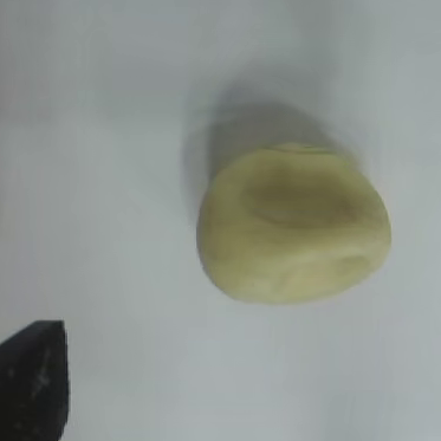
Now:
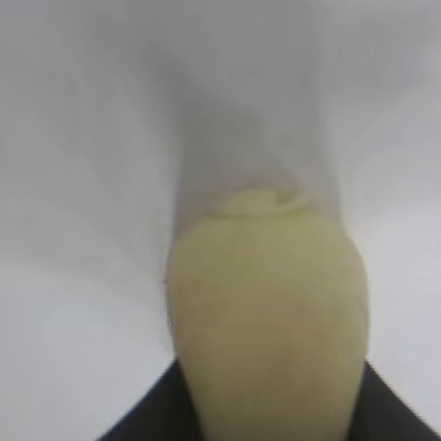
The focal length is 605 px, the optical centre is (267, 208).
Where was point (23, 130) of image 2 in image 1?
[161, 103]
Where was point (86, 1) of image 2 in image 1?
[207, 30]
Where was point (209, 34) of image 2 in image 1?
[273, 51]
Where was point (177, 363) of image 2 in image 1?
on the gripper
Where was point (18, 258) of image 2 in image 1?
[145, 185]
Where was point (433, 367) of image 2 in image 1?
[402, 267]
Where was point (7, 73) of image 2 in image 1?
[157, 70]
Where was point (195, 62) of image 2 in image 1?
[264, 66]
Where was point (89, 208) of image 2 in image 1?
[193, 153]
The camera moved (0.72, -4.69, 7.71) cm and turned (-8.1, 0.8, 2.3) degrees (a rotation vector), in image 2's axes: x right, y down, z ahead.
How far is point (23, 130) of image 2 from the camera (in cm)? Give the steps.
Same point in image 1: (161, 103)
Lens distortion: small
With the camera's turn undone = (161, 103) rotated by (8.1, -0.8, -2.3) degrees = (142, 16)
Parallax in x = 142 - 23 = 119 px
Pixels from centre = 142 - 267 = -125 px
Depth = (focal length * move right - pixels from centre * move ahead) / parallax = (605 * 0.72 - (-125) * 7.71) / 119 = (435.6 - (-963.75)) / 119 = 1399.35 / 119 = 11.8 cm
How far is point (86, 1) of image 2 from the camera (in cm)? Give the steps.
Same point in image 1: (207, 30)
Lens distortion: small
With the camera's turn undone = (207, 30) rotated by (8.1, -0.8, -2.3) degrees = (186, -65)
Parallax in x = 186 - 86 = 100 px
Pixels from centre = 186 - 267 = -81 px
Depth = (focal length * move right - pixels from centre * move ahead) / parallax = (605 * 0.72 - (-81) * 7.71) / 100 = (435.6 - (-624.51)) / 100 = 1060.11 / 100 = 10.6 cm
